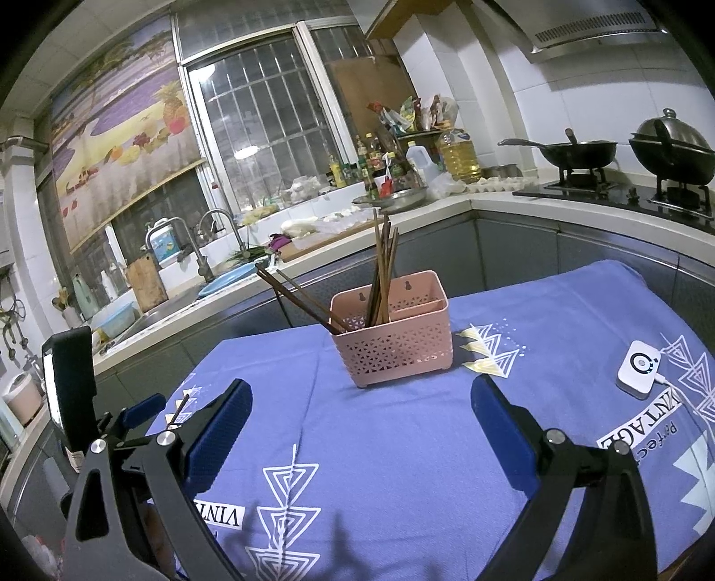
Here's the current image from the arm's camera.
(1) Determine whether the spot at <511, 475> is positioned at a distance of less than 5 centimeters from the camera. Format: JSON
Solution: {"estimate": false}
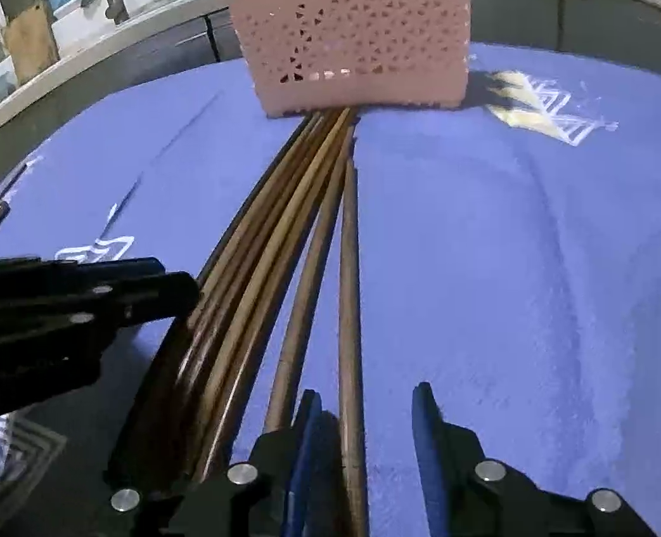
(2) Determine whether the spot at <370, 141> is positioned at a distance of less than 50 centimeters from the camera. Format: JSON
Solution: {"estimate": true}
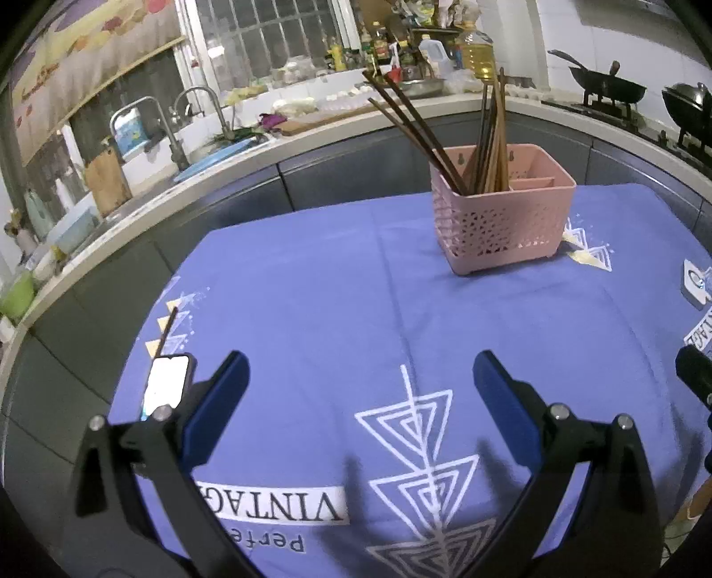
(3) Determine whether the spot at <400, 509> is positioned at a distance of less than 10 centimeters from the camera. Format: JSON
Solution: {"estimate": false}
